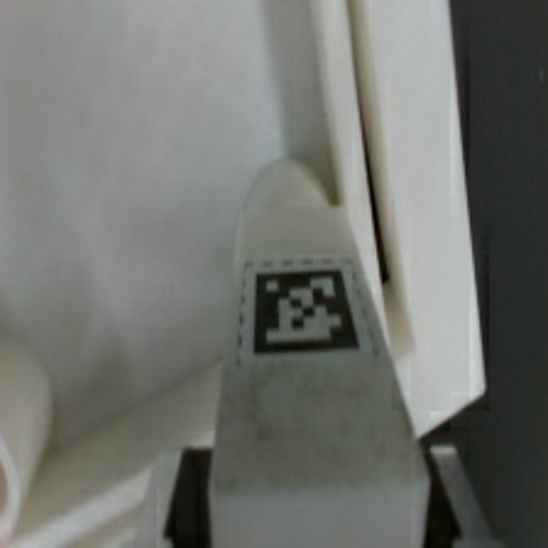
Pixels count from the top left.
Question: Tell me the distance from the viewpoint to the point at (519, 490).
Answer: Depth: 175 millimetres.

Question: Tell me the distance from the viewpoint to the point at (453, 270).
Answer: Depth: 117 millimetres.

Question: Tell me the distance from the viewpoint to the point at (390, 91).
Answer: Depth: 105 millimetres.

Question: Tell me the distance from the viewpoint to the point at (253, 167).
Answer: Depth: 133 millimetres.

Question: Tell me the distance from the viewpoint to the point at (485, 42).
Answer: Depth: 130 millimetres.

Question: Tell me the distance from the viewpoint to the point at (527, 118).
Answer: Depth: 136 millimetres.

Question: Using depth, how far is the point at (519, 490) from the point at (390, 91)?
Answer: That's roughly 134 millimetres.

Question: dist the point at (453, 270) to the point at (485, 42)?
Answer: 47 millimetres

